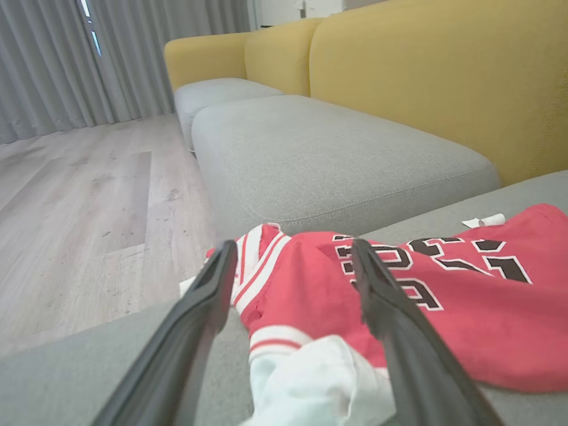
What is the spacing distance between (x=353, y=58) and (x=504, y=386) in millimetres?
1155

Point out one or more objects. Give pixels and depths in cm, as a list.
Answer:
- rumpled white sleeve (316, 379): 14.6 cm

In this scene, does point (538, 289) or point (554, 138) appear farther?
point (554, 138)

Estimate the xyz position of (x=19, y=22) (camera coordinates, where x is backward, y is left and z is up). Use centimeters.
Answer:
(-245.8, 226.6, 163.4)

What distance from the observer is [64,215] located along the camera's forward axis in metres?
1.298

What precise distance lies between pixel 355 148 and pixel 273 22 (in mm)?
2371

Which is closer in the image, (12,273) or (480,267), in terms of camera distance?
(480,267)

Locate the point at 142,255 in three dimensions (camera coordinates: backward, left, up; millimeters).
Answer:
(-980, 475, -144)

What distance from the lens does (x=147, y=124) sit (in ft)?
9.126

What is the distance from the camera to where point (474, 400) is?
2.10 inches

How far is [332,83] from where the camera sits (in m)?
1.265

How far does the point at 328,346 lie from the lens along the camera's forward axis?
16.2 centimetres

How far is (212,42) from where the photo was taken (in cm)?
230.8

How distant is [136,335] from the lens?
0.252 meters

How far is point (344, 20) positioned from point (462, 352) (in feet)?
4.234

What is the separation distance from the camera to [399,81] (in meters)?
0.882

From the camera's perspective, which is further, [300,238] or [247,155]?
[247,155]

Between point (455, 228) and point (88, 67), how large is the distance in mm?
3453
